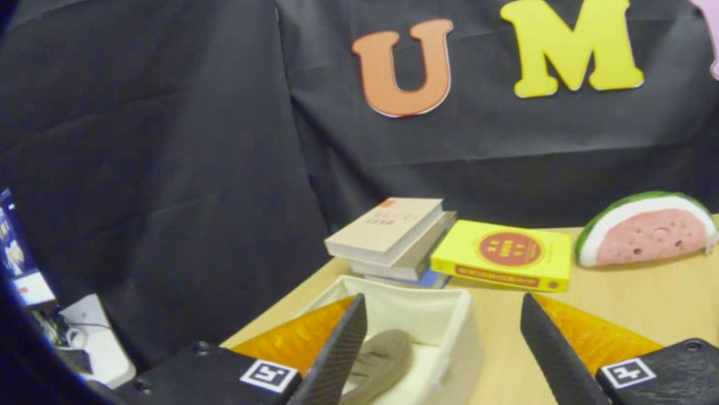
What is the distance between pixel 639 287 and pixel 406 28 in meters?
0.974

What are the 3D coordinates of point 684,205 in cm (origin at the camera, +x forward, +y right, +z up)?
(35.1, 58.0, -3.9)

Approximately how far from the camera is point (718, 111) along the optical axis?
371 mm

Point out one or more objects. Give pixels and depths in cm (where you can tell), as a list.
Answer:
- yellow counter [678, 291]: 31.1 cm
- storage box [428, 376]

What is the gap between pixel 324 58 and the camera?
38.42 inches

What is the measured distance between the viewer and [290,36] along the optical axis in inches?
38.93

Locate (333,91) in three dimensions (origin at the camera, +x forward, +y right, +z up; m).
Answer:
(1.008, -0.104, 0.415)

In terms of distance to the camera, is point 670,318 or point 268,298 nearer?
point 670,318

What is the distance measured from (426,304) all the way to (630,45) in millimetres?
830

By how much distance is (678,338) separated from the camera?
0.231 metres

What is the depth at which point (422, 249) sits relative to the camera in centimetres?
64.4

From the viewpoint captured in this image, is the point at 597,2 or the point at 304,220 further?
the point at 304,220

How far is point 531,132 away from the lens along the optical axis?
719 mm

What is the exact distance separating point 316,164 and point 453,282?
73.8 centimetres

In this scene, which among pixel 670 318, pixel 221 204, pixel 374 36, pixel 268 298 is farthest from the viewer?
pixel 268 298

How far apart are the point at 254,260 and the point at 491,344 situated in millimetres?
867

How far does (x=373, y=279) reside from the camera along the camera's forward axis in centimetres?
64.7

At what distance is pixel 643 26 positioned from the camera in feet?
1.380
